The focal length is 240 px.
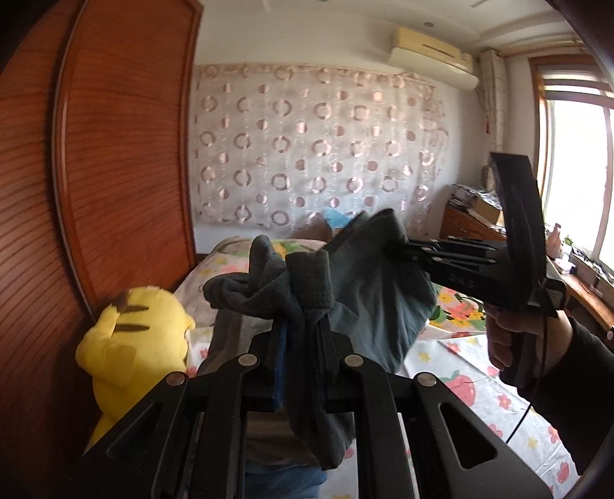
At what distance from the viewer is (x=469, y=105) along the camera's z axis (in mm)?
1499

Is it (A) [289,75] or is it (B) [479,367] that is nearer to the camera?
(B) [479,367]

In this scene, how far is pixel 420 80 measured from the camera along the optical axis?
57.17 inches

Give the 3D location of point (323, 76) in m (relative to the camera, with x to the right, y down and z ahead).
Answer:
(0.180, -1.483, 1.511)

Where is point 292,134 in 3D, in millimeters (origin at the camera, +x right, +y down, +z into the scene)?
(-70, -1004, 1736)

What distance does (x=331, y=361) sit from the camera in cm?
7.9

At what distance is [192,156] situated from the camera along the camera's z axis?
1782mm

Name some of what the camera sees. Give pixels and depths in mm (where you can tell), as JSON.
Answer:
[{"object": "blue-grey pants", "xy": [368, 296]}, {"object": "wooden counter", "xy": [472, 223], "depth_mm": 1585}, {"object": "yellow plush toy", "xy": [134, 338], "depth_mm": 402}]

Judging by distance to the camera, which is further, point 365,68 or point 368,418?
point 365,68

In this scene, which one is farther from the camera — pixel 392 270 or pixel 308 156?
pixel 308 156

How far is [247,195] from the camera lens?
6.417 feet

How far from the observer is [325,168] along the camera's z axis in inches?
73.45

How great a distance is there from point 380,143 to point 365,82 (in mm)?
565

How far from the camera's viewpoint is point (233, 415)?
0.173 feet

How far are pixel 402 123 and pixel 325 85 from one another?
0.72 metres

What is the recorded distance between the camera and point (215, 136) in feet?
5.62

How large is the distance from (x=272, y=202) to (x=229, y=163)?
1.674 feet

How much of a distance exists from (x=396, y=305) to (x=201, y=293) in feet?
2.68
